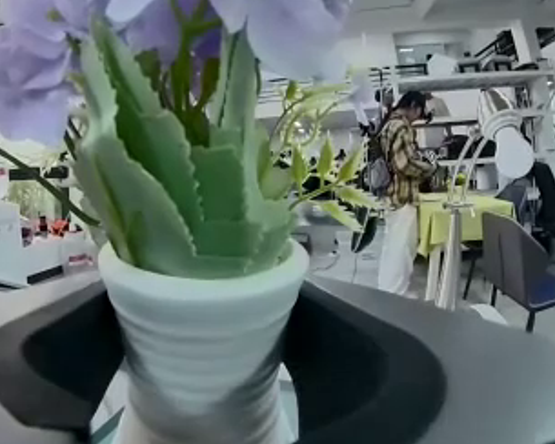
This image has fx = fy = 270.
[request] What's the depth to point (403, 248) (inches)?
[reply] Point (403, 248) sits about 79.3 inches away.
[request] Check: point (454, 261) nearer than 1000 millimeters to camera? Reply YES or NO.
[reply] YES.
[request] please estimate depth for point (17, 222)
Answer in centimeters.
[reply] The camera is 153.2 centimeters from point (17, 222).
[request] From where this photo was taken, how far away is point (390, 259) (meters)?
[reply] I'd estimate 2.098 meters.
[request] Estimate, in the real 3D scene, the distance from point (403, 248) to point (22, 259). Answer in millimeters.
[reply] Around 2857 millimeters, point to point.
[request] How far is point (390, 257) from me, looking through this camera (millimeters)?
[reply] It's about 2092 millimeters away.
